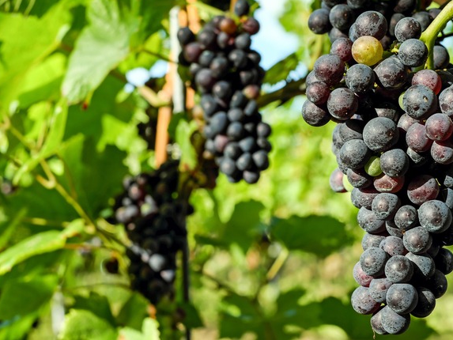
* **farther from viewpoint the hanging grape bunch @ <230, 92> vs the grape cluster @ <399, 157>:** The hanging grape bunch
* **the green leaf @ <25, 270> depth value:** 0.822m
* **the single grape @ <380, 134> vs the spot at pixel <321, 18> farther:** The spot at pixel <321, 18>
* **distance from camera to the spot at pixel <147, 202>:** 0.787m
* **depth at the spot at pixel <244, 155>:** 0.716m
